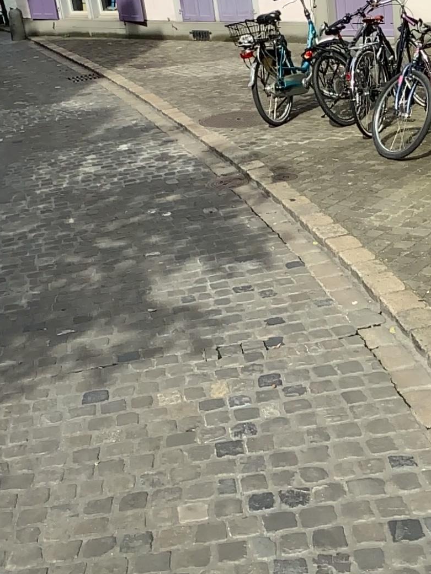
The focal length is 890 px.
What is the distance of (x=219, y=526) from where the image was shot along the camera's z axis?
8.59 feet

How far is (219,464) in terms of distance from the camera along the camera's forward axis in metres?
2.92

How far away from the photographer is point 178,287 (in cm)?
446

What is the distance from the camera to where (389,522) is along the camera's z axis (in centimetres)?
254

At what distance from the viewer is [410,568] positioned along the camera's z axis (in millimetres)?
2360

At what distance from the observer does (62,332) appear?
4.07 metres

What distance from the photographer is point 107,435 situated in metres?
3.17

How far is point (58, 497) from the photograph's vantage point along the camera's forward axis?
2.86 m

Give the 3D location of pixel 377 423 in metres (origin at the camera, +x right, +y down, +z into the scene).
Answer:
(0.55, 0.47, 3.05)

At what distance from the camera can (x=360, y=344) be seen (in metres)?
3.62
